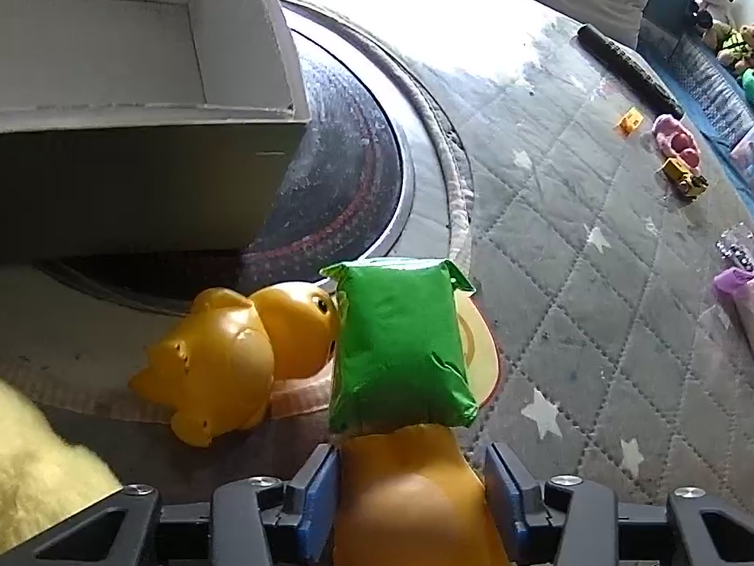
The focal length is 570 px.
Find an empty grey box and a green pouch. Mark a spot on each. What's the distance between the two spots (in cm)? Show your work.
Empty grey box: at (52, 91), depth ≈ 20.3 cm
Green pouch: at (402, 350), depth ≈ 16.3 cm
Difference across the image ≈ 19.5 cm
Depth difference = 20.3 - 16.3 = 4.0 cm
Distance = √(difference across the image² + depth difference²) = √(19.5² + 4.0²) = 19.9 cm
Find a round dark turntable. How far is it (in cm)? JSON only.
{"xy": [364, 167], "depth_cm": 28.5}
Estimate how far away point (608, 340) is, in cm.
30.6
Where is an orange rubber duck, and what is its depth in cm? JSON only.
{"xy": [413, 518], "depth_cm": 13.4}
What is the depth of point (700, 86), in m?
1.908
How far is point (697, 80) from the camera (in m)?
1.918
